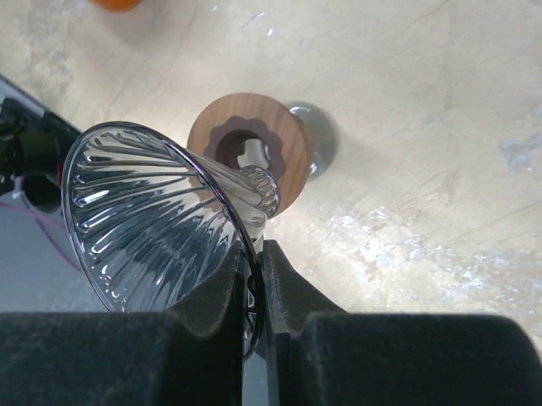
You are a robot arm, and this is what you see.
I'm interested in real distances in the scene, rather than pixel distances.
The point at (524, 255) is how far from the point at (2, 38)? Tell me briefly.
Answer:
Around 0.715 meters.
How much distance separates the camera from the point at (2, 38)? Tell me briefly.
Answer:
0.515 meters.
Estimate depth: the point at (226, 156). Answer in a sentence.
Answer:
I'd estimate 0.296 meters.
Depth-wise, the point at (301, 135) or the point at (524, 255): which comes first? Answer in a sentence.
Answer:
The point at (301, 135) is closer.
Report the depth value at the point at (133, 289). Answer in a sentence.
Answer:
It's 0.179 meters away.
